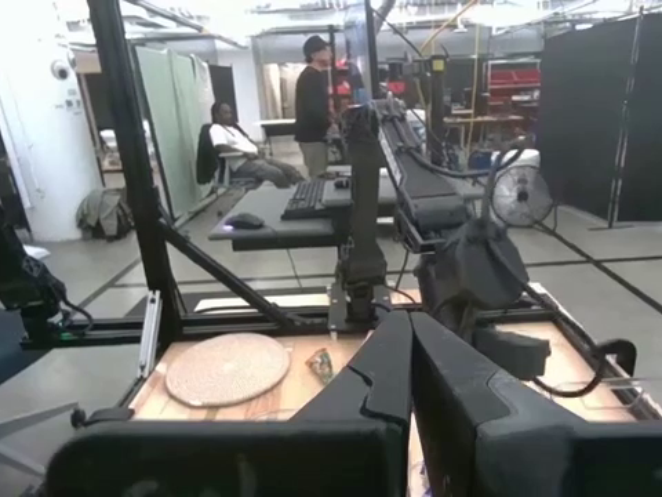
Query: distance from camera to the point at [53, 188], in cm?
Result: Its depth is about 423.7 centimeters.
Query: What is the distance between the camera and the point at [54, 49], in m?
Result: Around 4.078 meters.
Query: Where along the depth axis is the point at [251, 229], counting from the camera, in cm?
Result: It's 124.0 centimeters away.
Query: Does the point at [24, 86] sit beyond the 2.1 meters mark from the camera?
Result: yes
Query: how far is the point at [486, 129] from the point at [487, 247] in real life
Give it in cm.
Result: That's roughly 479.0 centimeters.
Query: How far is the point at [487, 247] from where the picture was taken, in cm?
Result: Close to 37.5 centimeters.
